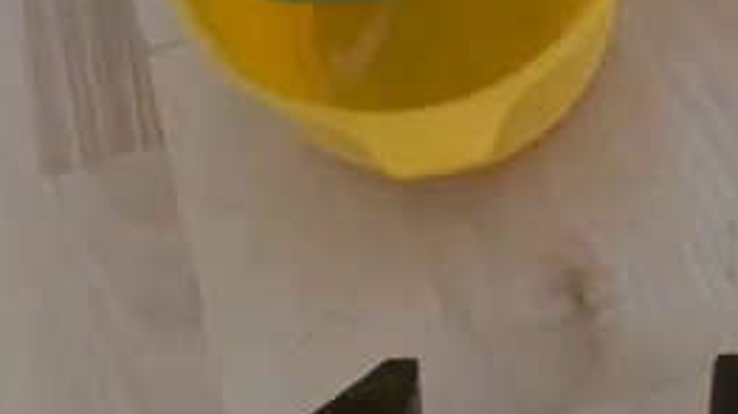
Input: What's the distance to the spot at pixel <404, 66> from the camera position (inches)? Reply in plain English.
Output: From the viewpoint of this photo, the spot at pixel <404, 66> is 7.3 in away.
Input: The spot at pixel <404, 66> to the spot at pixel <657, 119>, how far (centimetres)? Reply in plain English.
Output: The estimated distance from the spot at pixel <657, 119> to the spot at pixel <404, 66> is 5.1 cm.
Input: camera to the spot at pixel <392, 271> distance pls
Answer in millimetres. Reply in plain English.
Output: The spot at pixel <392, 271> has a depth from the camera of 178 mm.
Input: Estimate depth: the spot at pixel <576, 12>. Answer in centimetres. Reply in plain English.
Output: The spot at pixel <576, 12> lies at roughly 17.5 cm from the camera.
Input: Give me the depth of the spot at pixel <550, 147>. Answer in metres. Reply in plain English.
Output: The spot at pixel <550, 147> has a depth from the camera of 0.176 m.
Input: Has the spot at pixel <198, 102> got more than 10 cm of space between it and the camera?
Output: yes
